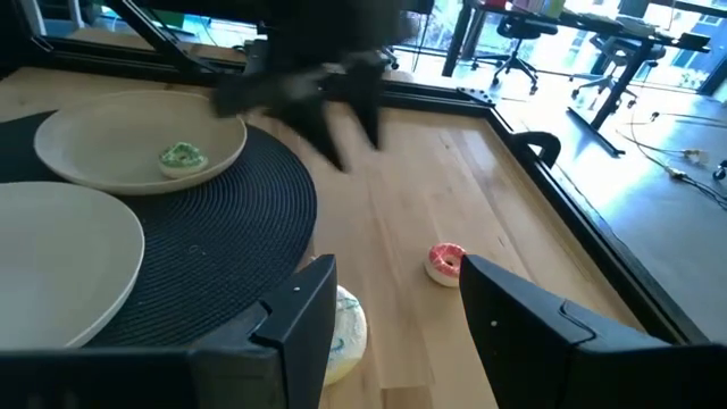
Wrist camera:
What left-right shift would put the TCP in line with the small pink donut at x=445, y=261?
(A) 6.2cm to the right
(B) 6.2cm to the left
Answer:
(A)
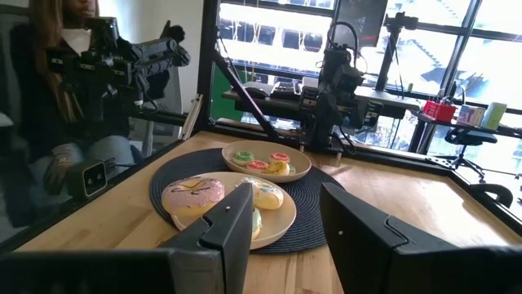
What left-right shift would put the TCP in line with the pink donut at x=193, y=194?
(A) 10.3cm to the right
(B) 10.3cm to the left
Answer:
(B)
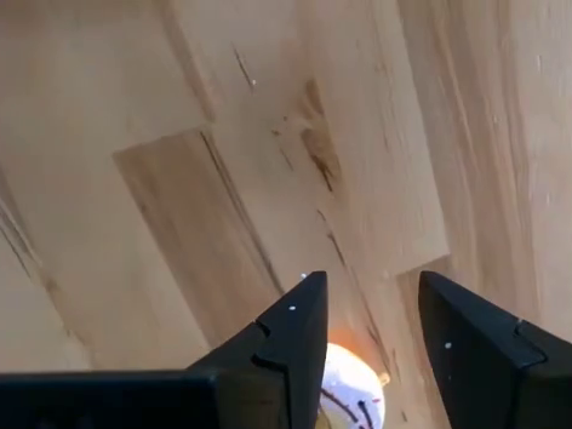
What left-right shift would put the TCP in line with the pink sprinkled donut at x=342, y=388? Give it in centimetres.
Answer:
1.1cm to the left
